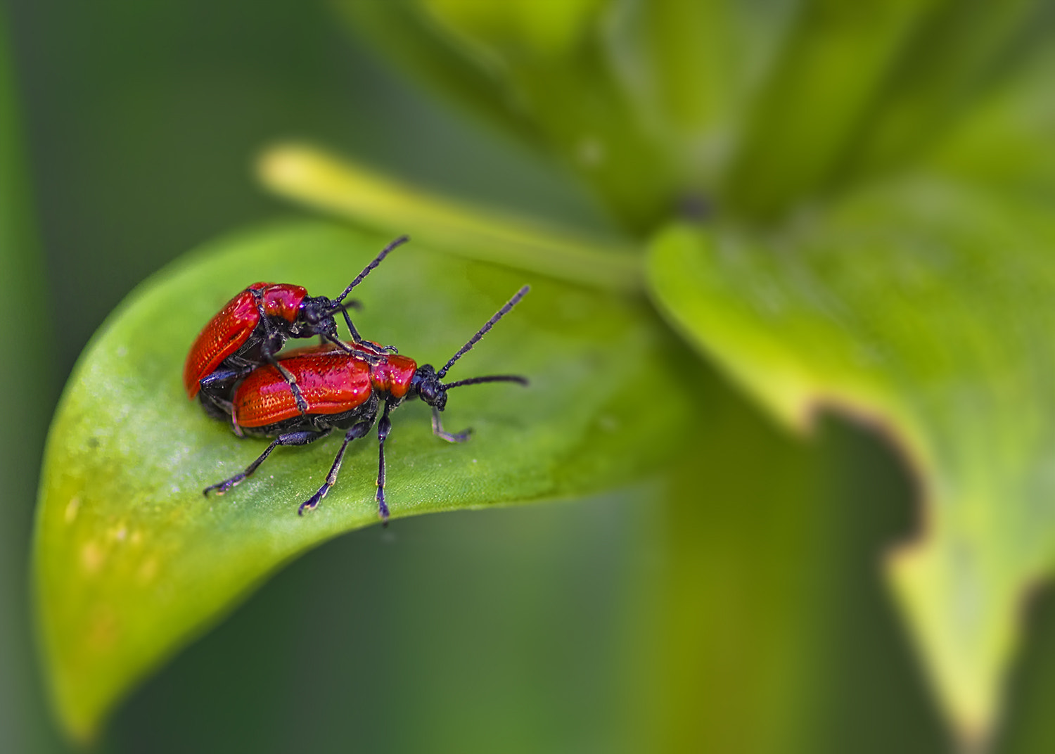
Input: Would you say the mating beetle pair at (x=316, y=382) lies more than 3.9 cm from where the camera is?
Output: Yes
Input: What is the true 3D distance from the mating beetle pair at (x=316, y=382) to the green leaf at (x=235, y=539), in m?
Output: 0.010 m
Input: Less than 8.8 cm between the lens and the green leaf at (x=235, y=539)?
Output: Yes
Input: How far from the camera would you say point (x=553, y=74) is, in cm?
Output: 6.4 cm
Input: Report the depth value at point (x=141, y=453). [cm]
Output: 5.5 cm
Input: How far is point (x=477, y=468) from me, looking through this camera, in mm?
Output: 56 mm
